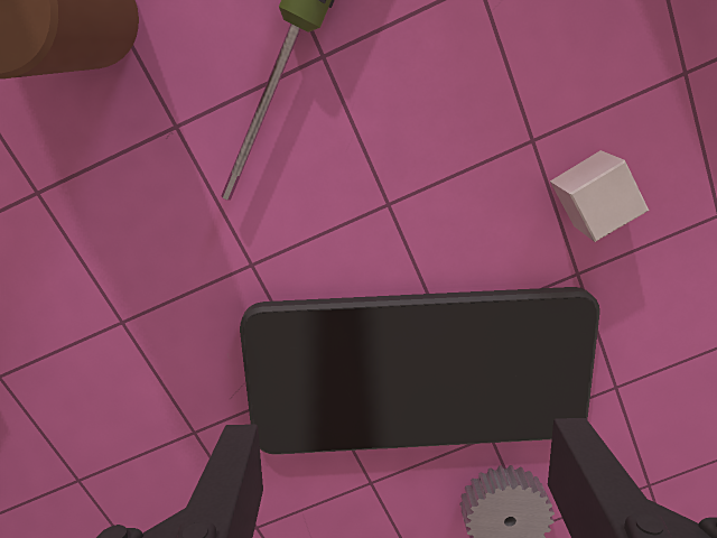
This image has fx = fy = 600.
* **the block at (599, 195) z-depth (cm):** 21.1
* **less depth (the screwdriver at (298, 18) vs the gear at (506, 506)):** screwdriver
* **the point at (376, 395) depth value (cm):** 25.0
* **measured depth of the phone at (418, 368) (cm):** 24.7
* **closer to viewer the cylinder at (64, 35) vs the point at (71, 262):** cylinder at (64, 35)
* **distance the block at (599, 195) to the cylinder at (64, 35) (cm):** 17.1
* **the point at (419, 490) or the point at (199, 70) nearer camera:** point at (199, 70)
